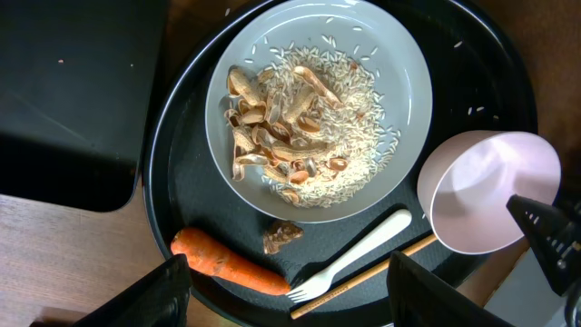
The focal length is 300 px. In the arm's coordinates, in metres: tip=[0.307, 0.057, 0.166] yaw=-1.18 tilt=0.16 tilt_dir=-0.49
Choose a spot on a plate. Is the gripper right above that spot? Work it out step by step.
Plate: at (301, 23)
Going straight down, the gripper lands at: (266, 141)
Gap right in the image ~ 0.029 m
Gap up in the image ~ 0.088 m
Image right, in the arm's axes = (cos(yaw), sin(yaw)) = (cos(-1.18), sin(-1.18)) = (0.381, -0.925)
Image up, in the arm's axes = (-sin(yaw), cos(yaw)) = (0.925, 0.381)
Move = gap right * image right + gap up * image up = 0.029 * (0.381, -0.925) + 0.088 * (0.925, 0.381) = (0.092, 0.007) m
Goal = tip + move = (0.307, 0.057) + (0.092, 0.007) = (0.399, 0.064) m
Distance to move = sqrt(0.092**2 + 0.007**2) = 0.092 m
Lined up (within 0.02 m)? 0.092 >= 0.02, so no
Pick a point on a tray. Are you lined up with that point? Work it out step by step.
Tray: at (477, 71)
Going straight down, the gripper lands at: (266, 141)
Gap right in the image ~ 0.188 m
Gap up in the image ~ 0.055 m
Image right, in the arm's axes = (cos(yaw), sin(yaw)) = (cos(-1.18), sin(-1.18)) = (0.381, -0.925)
Image up, in the arm's axes = (-sin(yaw), cos(yaw)) = (0.925, 0.381)
Move = gap right * image right + gap up * image up = 0.188 * (0.381, -0.925) + 0.055 * (0.925, 0.381) = (0.123, -0.153) m
Goal = tip + move = (0.307, 0.057) + (0.123, -0.153) = (0.430, -0.096) m
Distance to move = sqrt(0.123**2 + (-0.153)**2) = 0.196 m
Lined up (within 0.02 m)? 0.196 >= 0.02, so no
